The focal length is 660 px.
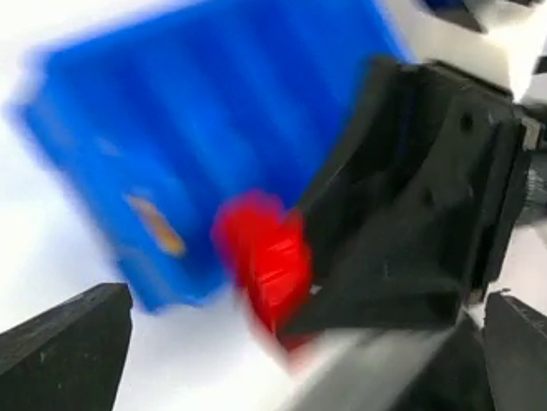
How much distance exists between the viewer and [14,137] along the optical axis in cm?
49.8

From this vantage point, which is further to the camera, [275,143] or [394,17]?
[394,17]

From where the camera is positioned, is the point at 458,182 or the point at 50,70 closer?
the point at 458,182

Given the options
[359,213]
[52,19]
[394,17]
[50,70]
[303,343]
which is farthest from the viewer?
[394,17]

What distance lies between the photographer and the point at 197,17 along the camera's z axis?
0.52 m

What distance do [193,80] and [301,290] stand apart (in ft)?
1.23

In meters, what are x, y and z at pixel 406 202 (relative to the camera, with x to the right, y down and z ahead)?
(0.052, -0.001, 0.252)

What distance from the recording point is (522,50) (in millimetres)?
248

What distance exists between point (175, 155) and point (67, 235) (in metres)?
0.11

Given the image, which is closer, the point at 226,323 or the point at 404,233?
the point at 404,233

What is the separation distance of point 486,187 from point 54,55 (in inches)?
12.18

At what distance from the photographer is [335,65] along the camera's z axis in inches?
26.75

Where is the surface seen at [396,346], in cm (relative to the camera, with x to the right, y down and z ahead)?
(12.9, 14.8, 67.0)

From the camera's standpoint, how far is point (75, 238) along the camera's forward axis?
1.650ft

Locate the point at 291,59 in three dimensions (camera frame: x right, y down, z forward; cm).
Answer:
(1.9, -13.9, 62.8)

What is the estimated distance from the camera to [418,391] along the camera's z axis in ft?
2.09

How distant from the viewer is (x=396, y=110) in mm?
280

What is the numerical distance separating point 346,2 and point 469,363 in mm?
381

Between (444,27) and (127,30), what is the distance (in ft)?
0.90

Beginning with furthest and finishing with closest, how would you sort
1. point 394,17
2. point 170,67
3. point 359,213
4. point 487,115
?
1. point 394,17
2. point 170,67
3. point 359,213
4. point 487,115

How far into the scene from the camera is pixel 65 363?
117 millimetres

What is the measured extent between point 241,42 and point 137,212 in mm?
253

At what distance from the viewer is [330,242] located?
0.29 meters
